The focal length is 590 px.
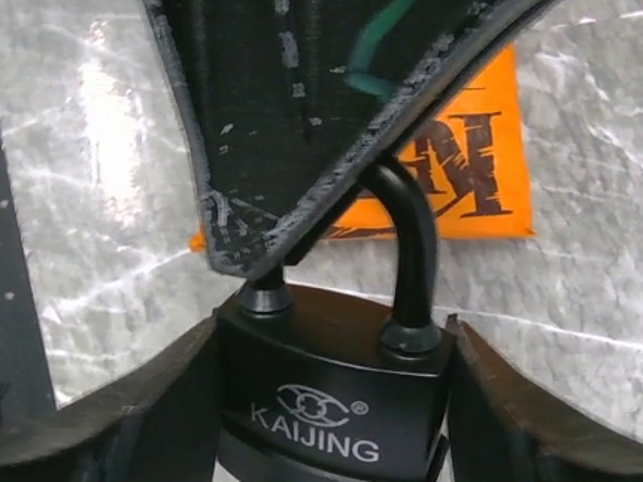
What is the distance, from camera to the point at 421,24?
0.086 meters

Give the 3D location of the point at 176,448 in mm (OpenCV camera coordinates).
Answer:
(-25, 37, 103)

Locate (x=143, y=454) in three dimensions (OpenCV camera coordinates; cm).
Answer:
(-2.7, 3.2, 8.8)

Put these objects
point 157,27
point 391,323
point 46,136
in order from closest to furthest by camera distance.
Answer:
point 157,27 < point 391,323 < point 46,136

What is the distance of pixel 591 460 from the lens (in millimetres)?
60

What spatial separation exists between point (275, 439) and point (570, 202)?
0.241 meters

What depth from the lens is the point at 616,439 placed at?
0.073 m

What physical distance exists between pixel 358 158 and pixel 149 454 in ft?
0.191

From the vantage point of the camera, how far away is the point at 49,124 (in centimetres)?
29.8

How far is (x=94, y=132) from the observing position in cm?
29.9

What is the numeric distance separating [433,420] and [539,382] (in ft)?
0.706

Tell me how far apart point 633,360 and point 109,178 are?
11.57 inches

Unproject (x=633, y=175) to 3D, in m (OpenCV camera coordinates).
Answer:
(0.172, -0.036, 0.314)

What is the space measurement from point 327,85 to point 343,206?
26 mm

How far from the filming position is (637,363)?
1.021 feet

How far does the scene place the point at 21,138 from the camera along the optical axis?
297 millimetres

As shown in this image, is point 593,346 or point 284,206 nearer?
point 284,206

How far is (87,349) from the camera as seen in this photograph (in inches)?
11.61

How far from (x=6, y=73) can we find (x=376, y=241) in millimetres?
200

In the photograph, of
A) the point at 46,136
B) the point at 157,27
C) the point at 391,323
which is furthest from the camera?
the point at 46,136

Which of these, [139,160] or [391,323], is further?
[139,160]

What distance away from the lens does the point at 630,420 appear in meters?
0.310

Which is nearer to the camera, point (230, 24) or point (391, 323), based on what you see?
point (230, 24)
